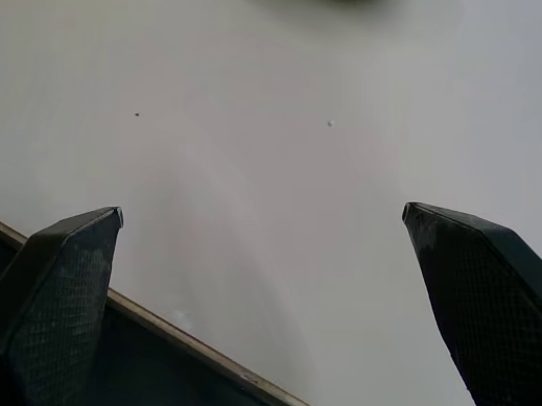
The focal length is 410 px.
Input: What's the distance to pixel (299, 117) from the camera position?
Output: ~190 mm
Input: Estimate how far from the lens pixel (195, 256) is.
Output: ~143 mm
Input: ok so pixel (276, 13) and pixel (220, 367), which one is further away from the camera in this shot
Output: pixel (276, 13)
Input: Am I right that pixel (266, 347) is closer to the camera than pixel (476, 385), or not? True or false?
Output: false
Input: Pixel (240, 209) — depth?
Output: ~159 mm
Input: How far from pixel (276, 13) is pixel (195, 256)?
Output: ~141 mm
